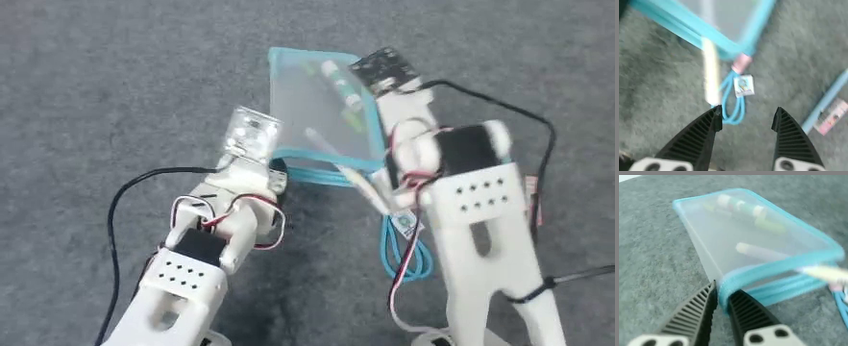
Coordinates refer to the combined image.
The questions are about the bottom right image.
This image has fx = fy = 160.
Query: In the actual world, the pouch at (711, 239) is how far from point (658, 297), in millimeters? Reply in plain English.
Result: Measured in 3D, the distance from the pouch at (711, 239) to point (658, 297) is 94 millimeters.
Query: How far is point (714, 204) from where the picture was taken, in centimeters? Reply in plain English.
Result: Point (714, 204) sits 23.3 centimeters from the camera.
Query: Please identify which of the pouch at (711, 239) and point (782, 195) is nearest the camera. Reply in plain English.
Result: Depth-wise, of the pouch at (711, 239) and point (782, 195), the nearer is the pouch at (711, 239).
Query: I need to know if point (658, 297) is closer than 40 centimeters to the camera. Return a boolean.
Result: true
